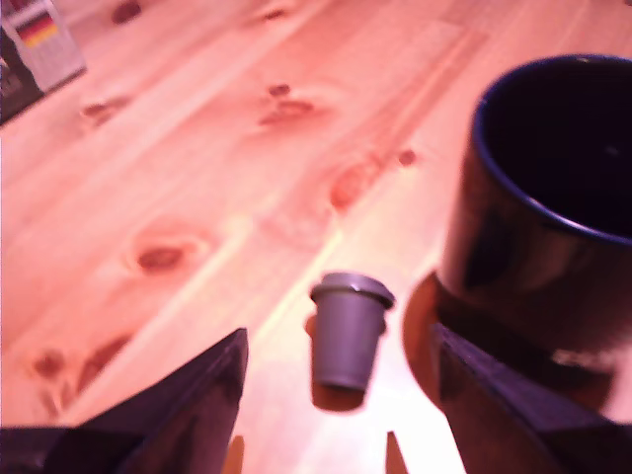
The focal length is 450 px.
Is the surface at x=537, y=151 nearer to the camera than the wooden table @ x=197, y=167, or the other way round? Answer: The surface at x=537, y=151.
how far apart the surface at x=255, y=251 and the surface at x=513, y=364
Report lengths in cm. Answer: 12.8 cm.
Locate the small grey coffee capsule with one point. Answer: x=348, y=331
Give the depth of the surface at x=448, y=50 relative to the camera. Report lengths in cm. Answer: 32.9 cm.
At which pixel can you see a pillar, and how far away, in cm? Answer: This image doesn't seem to have a pillar in it.
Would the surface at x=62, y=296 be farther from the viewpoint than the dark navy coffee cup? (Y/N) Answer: Y.
